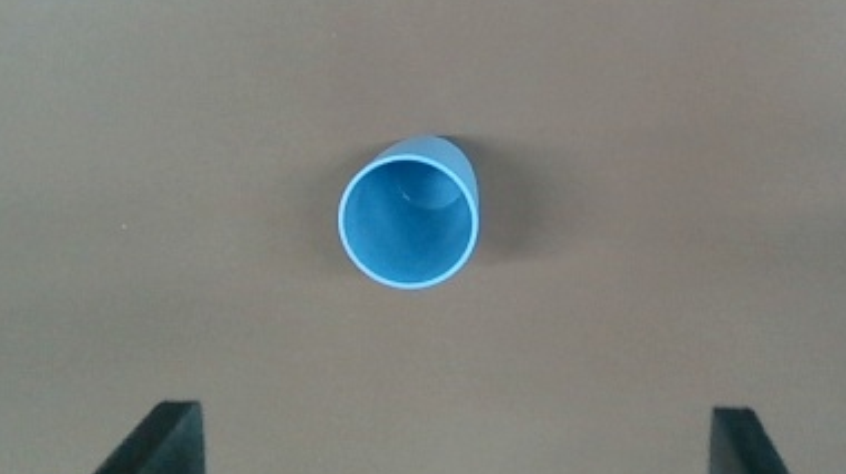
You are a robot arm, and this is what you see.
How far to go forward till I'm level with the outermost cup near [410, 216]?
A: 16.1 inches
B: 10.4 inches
A
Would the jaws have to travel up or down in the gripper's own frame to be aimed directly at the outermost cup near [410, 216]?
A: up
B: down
B
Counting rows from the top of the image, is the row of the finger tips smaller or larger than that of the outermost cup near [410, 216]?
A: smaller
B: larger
B
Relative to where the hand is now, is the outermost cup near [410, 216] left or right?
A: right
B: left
B
